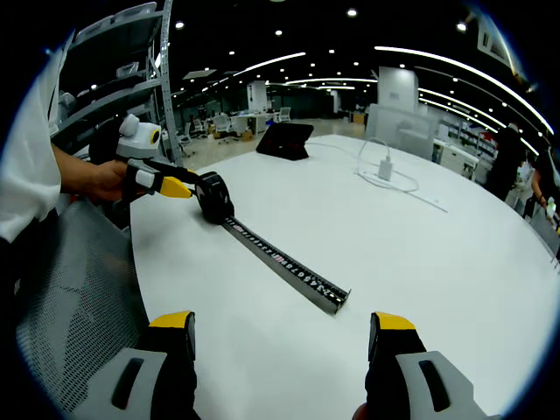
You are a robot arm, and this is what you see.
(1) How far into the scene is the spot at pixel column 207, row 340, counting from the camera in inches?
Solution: I'd estimate 6.2 in.
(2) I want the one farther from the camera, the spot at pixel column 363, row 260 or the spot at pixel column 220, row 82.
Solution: The farther one is the spot at pixel column 220, row 82.
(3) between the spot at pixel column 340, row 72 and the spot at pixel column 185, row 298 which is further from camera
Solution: I'd go with the spot at pixel column 340, row 72.
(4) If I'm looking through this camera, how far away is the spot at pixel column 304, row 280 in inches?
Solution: 8.2 in or so.
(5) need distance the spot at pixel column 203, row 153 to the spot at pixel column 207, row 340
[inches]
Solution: Roughly 158.1 in.
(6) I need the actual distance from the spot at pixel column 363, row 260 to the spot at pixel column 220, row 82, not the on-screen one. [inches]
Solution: Just about 255.3 in.
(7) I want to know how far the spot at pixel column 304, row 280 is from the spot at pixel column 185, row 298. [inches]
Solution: Roughly 5.9 in.
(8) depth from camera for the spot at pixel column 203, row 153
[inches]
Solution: Estimated at 137.0 in.
